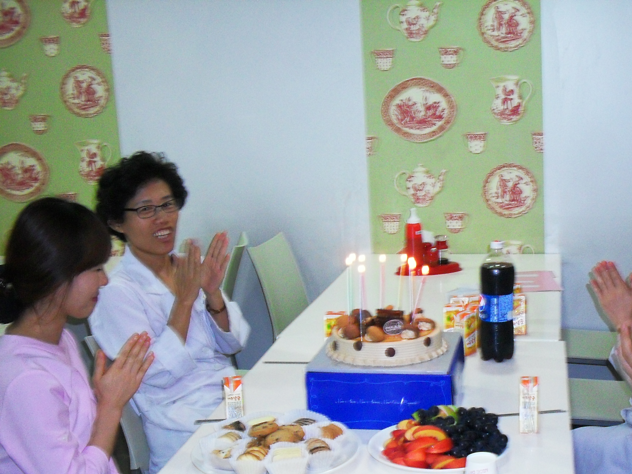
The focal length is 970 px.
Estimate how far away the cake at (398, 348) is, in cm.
221.5
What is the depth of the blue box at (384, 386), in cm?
222.5
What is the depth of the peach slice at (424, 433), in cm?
193.0
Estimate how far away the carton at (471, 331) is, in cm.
259.3
